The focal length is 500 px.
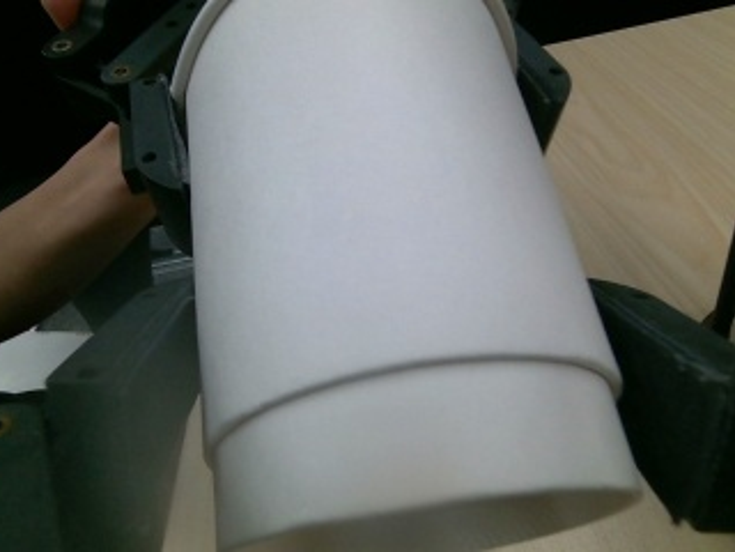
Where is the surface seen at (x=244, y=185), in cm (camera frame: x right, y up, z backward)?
(-1.7, 1.3, -6.9)

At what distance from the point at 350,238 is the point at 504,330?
2.1 centimetres

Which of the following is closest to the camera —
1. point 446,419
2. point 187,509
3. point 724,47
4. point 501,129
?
point 446,419

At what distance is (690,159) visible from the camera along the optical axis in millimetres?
294

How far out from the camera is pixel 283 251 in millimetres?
61

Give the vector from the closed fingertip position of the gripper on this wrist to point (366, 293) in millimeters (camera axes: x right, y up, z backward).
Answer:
(-3, 4, 56)

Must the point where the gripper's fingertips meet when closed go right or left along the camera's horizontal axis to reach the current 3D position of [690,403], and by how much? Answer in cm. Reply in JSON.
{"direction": "right", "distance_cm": 3.9}

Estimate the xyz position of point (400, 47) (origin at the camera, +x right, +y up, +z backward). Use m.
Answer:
(0.005, 0.033, -0.071)

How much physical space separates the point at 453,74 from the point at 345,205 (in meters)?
0.028

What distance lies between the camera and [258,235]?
6.4cm

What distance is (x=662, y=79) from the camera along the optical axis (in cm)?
36.6

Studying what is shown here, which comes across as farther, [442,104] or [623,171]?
[623,171]

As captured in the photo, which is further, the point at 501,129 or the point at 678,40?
the point at 678,40

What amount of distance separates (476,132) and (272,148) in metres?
0.028

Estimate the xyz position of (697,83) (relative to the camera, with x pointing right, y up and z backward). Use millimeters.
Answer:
(226, 132, -352)

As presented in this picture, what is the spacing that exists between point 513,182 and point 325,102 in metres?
0.028

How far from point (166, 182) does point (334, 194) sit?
0.045m

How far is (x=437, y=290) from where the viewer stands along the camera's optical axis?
57 mm

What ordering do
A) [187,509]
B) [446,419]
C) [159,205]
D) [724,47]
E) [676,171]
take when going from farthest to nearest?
1. [724,47]
2. [676,171]
3. [187,509]
4. [159,205]
5. [446,419]

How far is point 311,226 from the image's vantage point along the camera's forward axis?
0.203ft

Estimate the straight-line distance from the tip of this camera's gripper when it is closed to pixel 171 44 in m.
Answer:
0.084

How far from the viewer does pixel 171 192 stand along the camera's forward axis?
0.093 meters

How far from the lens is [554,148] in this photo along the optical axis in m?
0.327

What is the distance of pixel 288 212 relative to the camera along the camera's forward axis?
6.4 centimetres

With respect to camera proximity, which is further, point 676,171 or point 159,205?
point 676,171

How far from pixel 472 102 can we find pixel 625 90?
1.158 ft

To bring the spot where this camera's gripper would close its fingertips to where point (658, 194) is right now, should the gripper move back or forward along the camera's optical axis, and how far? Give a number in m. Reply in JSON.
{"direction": "forward", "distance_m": 0.165}
